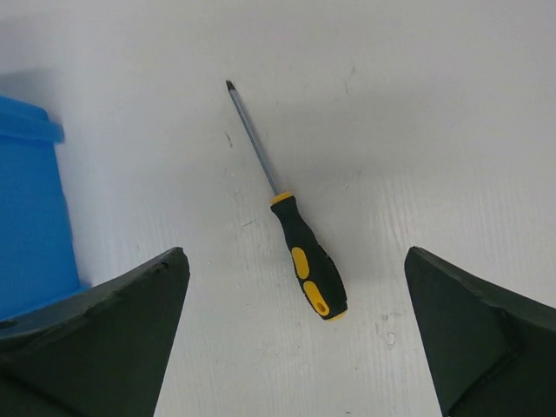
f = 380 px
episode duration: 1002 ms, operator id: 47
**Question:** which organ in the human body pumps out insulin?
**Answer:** the pancreas

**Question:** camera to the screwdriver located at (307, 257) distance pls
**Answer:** 27.2 cm or so.

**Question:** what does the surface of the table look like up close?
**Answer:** it's a pale whitish surface with a few small scratches and scuff marks on it.

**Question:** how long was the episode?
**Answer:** 1002 ms

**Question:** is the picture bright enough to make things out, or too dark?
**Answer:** bright enough

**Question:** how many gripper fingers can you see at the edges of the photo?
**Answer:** two

